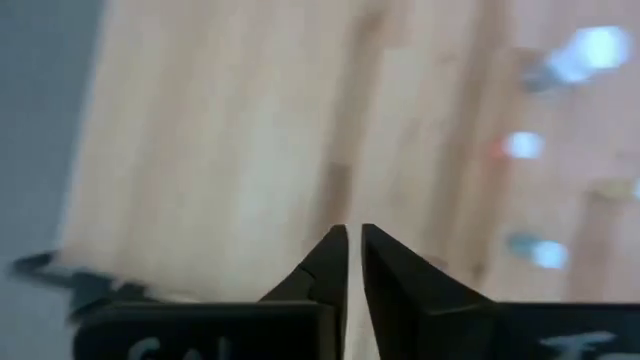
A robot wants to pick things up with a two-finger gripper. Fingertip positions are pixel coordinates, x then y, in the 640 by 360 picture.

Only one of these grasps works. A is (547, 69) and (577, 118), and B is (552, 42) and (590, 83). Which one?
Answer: B

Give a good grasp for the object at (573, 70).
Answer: [[559, 36], [588, 86]]

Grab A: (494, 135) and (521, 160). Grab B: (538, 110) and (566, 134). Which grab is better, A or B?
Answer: A

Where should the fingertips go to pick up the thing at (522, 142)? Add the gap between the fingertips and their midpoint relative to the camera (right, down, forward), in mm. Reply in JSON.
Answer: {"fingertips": [[488, 163], [528, 131]], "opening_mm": 55, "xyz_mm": [200, -39, 347]}

